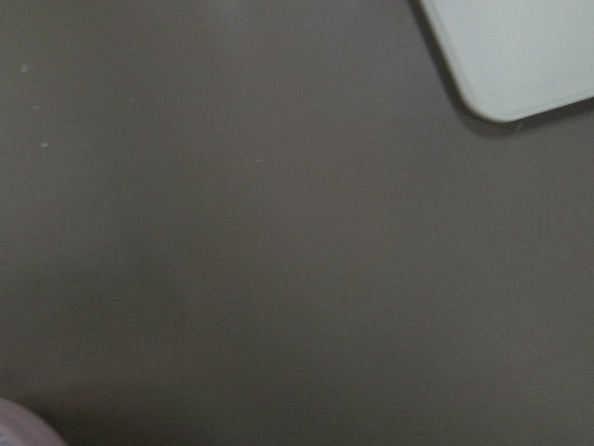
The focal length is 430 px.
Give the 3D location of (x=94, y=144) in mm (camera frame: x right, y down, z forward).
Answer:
(-167, -67, 355)

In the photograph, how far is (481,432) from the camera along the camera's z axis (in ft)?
1.064

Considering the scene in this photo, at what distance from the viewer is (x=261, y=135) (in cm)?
35.9

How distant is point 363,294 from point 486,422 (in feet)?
0.434

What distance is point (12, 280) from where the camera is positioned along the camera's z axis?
33.6 centimetres

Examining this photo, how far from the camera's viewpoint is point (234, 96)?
364mm

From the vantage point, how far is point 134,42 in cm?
37.0

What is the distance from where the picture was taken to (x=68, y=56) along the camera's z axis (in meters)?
0.366

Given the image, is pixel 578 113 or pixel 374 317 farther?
pixel 578 113

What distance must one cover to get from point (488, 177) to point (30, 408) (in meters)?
0.401

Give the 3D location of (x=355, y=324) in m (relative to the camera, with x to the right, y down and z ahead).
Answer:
(0.045, 0.077, 0.336)

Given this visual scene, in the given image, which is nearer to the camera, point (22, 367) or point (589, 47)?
point (22, 367)

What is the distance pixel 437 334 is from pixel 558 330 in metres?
0.096

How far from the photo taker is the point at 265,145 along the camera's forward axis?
1.173ft

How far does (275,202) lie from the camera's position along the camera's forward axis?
350mm

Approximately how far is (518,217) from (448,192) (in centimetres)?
6.0

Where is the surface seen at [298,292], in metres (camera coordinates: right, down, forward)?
(0.001, 0.052, 0.339)

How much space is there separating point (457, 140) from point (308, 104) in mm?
128

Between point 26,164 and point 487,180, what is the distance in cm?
37.8

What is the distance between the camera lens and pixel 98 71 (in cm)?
36.5
